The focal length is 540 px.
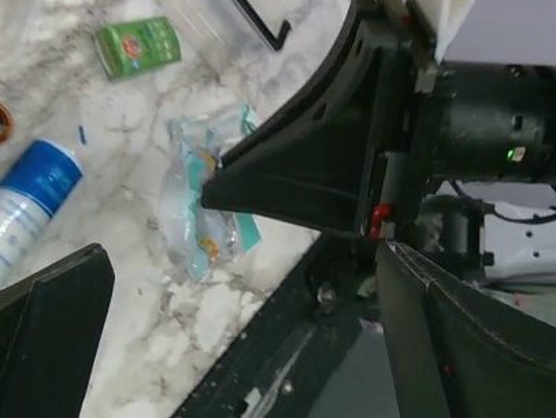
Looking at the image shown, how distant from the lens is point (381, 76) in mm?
206

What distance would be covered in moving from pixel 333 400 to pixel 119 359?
0.267 m

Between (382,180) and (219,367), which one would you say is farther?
(219,367)

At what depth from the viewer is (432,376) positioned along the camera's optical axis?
10.3 centimetres

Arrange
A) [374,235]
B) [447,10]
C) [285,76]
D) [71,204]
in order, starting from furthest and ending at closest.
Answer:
1. [285,76]
2. [71,204]
3. [374,235]
4. [447,10]

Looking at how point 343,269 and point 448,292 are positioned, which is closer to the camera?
point 448,292

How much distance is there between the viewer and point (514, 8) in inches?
26.21

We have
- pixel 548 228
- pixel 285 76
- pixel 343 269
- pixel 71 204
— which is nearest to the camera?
pixel 71 204

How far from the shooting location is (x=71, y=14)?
13.19 inches

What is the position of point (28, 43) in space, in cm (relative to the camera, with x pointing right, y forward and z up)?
(-14.9, 31.2, 9.9)

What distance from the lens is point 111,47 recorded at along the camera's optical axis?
340 millimetres

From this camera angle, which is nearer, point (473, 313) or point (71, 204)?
point (473, 313)

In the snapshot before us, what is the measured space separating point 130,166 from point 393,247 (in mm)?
269

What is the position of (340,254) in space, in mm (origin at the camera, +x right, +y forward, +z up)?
(64, 555, -46)

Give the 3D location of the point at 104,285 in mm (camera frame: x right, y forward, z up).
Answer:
(-46, 141, -20)

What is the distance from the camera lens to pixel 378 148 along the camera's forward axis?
22.6 centimetres

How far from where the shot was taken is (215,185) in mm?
258

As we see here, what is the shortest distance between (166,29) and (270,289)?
238 mm

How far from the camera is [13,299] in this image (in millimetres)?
99

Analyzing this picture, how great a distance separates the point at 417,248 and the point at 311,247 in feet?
0.330

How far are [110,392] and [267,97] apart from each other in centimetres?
28.2

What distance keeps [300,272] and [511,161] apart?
30.7 cm

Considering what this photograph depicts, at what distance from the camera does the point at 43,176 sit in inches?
11.17
